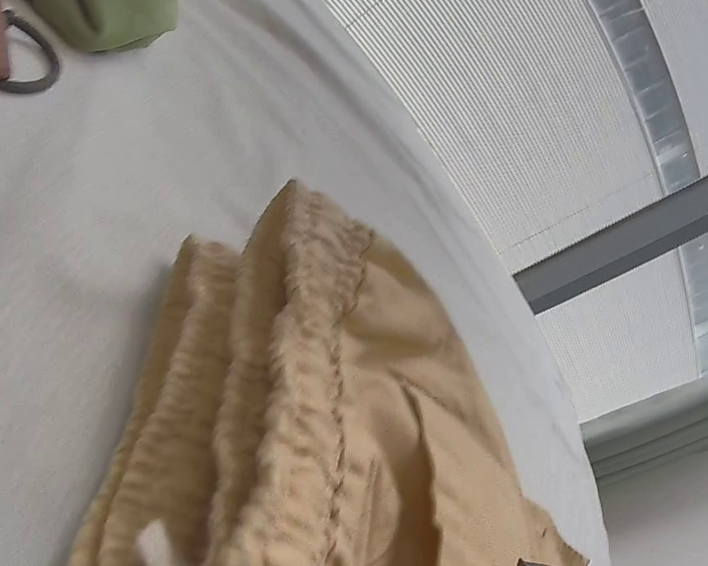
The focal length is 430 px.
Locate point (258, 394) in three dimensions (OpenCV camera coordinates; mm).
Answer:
(-20, 23, 85)

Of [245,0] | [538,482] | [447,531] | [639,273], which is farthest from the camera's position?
[639,273]

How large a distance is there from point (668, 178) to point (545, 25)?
2.084ft

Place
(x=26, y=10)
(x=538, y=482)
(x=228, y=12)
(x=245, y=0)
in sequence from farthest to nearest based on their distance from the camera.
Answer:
(x=538, y=482), (x=245, y=0), (x=228, y=12), (x=26, y=10)

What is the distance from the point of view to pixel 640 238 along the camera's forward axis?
127.7 centimetres

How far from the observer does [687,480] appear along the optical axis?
1.505 m

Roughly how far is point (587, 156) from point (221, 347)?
1410 millimetres

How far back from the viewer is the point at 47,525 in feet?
0.217

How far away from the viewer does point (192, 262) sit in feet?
0.377

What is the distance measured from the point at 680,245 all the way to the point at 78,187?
158.3 cm

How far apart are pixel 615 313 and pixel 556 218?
41.8cm

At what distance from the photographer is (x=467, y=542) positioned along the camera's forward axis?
11.9 cm

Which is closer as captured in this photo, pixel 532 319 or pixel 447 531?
pixel 447 531

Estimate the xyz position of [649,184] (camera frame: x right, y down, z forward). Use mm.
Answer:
(955, -346, 1260)

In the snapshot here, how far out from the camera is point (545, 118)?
3.861 ft

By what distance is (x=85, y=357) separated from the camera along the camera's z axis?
0.096 m

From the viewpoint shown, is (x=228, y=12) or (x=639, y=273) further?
(x=639, y=273)

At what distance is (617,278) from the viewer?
4.428 ft

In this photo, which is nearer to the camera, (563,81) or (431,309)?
(431,309)

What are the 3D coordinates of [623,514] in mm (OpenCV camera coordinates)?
(1248, 977, 1577)

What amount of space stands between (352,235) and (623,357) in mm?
1740

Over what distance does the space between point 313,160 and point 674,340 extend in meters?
1.734

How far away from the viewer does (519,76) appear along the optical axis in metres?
1.118
